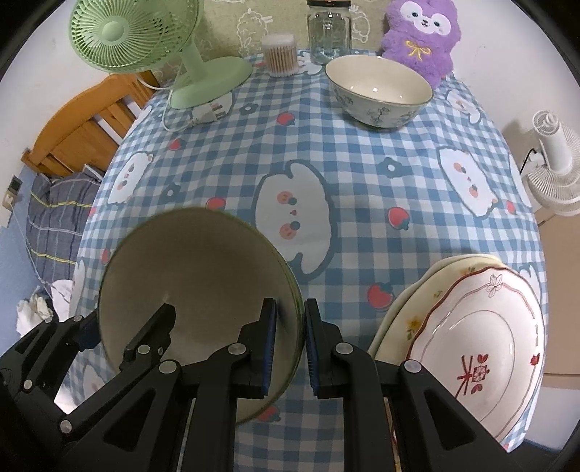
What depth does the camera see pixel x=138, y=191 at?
~25.3 centimeters.
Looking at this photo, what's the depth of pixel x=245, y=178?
~23.2 centimeters.
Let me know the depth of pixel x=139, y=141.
~29.4 centimeters.
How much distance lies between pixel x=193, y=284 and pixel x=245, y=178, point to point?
~13.5 centimeters.
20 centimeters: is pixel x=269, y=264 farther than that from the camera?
Nope.
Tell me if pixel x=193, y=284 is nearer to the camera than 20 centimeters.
Yep.
